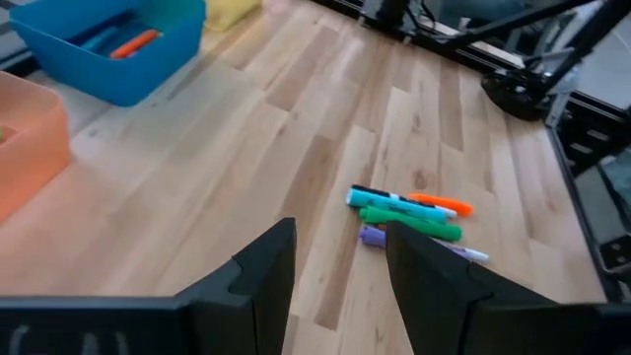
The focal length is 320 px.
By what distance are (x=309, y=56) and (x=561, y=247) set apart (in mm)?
469

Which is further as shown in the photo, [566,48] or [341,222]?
[566,48]

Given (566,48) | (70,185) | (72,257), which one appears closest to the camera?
(72,257)

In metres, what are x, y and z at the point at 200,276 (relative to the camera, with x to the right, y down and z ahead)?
(-0.100, 0.083, 0.274)

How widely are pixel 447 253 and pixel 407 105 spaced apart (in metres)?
0.493

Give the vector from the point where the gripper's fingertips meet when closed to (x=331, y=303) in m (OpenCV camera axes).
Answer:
(0.003, 0.092, 0.181)

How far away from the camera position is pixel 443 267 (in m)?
0.072

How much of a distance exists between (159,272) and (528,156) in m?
0.578

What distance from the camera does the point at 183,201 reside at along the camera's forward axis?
1.027 ft

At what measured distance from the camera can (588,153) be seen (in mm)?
748

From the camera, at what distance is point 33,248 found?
0.252 m

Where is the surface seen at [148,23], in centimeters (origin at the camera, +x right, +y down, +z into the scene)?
(-25.1, -23.4, 47.0)

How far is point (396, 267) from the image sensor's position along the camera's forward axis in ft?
0.312

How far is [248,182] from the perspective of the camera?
1.144ft

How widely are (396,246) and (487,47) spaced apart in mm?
791

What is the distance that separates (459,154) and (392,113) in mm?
120

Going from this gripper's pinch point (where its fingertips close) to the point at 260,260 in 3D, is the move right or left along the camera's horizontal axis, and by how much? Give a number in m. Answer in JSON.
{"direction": "left", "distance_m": 0.023}

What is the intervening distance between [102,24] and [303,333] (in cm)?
46.0

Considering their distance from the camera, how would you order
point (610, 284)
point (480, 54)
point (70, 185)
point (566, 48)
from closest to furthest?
1. point (70, 185)
2. point (610, 284)
3. point (566, 48)
4. point (480, 54)

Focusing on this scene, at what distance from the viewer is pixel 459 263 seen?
0.243ft

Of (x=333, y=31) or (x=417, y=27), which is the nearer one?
(x=333, y=31)

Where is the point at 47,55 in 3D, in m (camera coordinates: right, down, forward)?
(-0.280, -0.130, 0.329)

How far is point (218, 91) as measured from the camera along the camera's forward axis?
1.402 ft

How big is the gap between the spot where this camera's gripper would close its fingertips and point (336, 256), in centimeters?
22.0

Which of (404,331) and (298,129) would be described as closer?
(404,331)

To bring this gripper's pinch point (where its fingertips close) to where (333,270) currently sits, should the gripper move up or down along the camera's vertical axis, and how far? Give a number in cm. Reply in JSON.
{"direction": "down", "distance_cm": 6.9}

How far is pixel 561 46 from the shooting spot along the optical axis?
62.1cm
